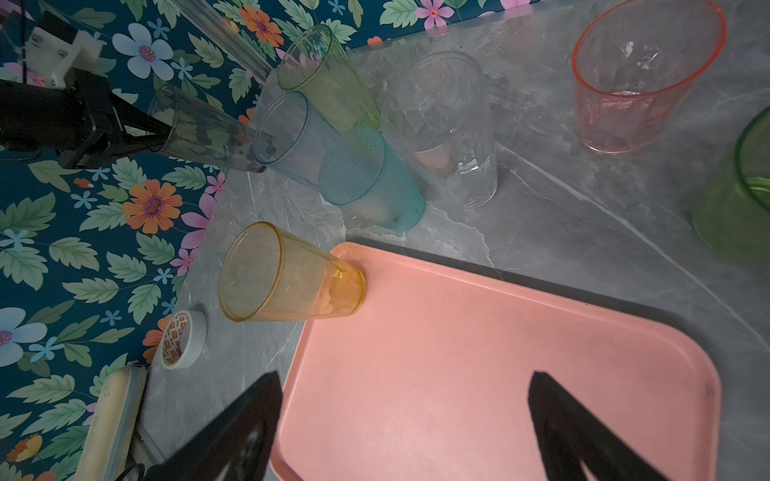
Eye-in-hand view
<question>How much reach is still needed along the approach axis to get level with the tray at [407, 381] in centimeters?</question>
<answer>Approximately 12.7 cm.</answer>
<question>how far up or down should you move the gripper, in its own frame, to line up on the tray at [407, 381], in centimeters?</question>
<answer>Down by 17.3 cm.</answer>
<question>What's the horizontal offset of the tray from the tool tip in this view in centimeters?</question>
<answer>Right by 0.9 cm.</answer>
